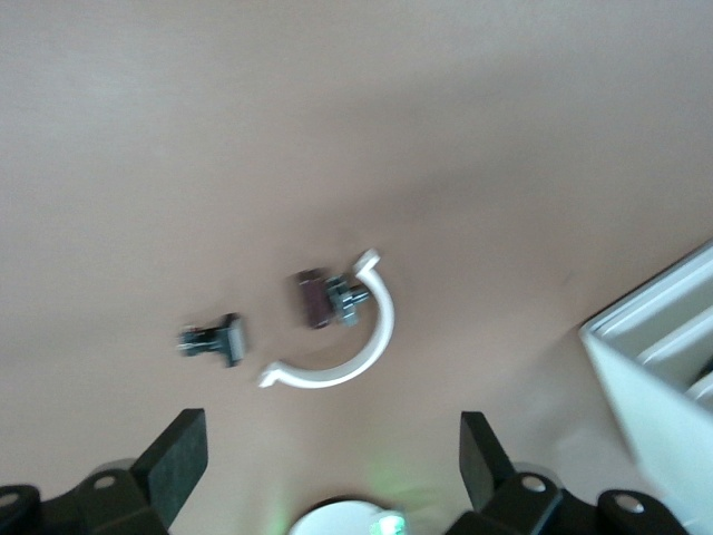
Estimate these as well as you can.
From the small black clip seen at [214, 338] to the surface at [519, 383] it is 0.418 meters.
The distance from the surface at [87, 466] to the surface at [127, 315] is 0.210 meters.
In this image, the depth of the surface at [519, 383] is roughly 0.608 meters.
